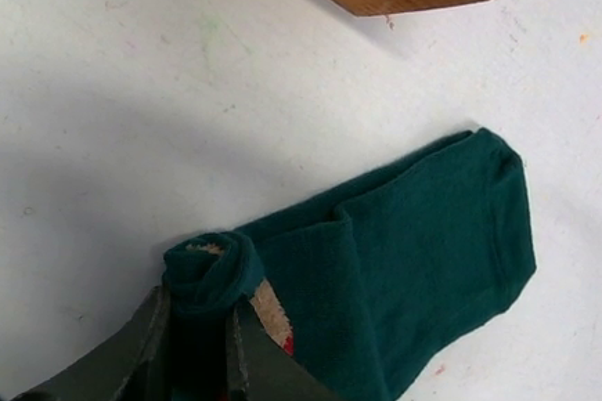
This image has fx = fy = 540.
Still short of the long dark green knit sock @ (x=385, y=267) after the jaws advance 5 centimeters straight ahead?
Nope

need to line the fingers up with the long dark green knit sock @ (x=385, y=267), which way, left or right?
right

